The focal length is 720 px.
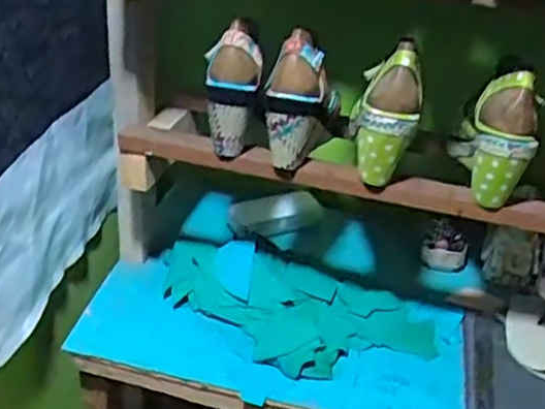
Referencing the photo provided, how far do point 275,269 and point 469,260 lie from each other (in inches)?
12.82

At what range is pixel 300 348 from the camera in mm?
915

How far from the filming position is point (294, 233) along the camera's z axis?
115.3 cm

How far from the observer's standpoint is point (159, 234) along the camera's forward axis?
3.580ft

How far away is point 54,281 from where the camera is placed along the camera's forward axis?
0.935 meters

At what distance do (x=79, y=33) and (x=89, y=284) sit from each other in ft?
1.273

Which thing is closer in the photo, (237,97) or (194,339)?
(237,97)

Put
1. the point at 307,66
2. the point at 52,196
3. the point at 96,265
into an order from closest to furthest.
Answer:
1. the point at 307,66
2. the point at 52,196
3. the point at 96,265

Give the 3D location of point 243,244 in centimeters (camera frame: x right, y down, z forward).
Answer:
(-4.1, 5.5, 100.3)

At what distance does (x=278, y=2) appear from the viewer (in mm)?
748

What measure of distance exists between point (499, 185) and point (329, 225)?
385 mm

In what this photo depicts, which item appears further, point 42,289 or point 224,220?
point 224,220

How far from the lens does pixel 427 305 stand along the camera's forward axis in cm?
106.0

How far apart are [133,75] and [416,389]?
20.79 inches

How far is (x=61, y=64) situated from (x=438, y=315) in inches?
24.16

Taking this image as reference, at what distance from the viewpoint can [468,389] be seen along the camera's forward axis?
93.7 centimetres

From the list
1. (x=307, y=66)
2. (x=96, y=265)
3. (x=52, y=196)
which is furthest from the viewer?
(x=96, y=265)

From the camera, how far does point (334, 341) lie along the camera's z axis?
0.953 m

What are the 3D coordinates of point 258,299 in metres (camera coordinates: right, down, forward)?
(-0.018, 0.124, 0.951)

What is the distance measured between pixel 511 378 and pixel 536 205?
0.261 metres

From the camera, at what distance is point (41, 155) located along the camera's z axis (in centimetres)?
82.2

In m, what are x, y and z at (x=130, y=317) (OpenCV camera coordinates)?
(-0.187, 0.149, 0.952)

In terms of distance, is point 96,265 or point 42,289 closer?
point 42,289
